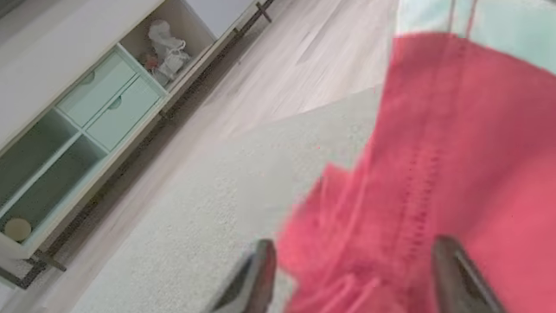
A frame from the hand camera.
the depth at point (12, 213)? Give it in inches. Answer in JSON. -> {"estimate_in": 76.4}
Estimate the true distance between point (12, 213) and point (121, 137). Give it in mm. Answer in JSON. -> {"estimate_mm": 549}
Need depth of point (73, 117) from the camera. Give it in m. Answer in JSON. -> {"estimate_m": 2.053}
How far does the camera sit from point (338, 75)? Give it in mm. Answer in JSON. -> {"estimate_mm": 1506}
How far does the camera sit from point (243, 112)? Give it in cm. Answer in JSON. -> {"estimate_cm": 189.1}
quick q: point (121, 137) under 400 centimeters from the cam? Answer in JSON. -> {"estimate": true}
